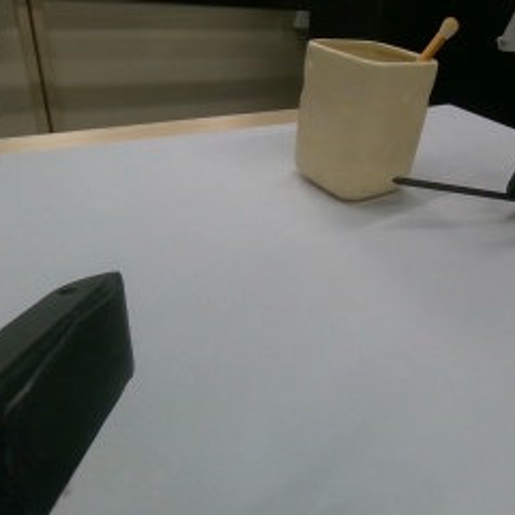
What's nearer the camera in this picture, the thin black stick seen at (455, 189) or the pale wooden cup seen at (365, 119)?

The pale wooden cup, by the look of it.

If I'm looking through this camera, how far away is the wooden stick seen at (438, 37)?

Close to 35.1 centimeters.

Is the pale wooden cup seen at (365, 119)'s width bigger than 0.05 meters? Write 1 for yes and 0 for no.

1

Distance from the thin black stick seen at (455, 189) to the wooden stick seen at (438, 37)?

The distance is about 12.0 centimeters.

